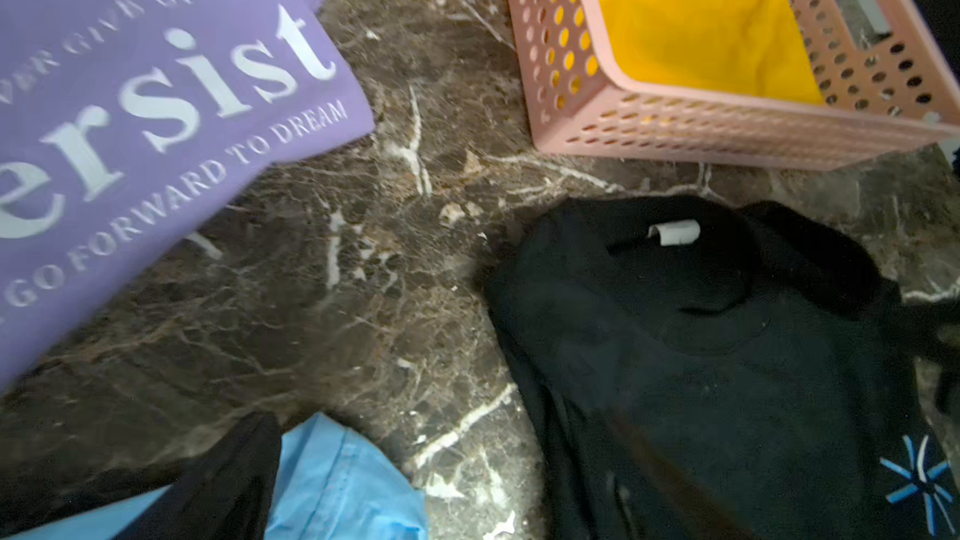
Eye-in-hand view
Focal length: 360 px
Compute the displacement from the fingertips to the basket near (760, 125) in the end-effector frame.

210 mm right, 34 mm up, 171 mm forward

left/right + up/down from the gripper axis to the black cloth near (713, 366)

176 mm right, 90 mm down

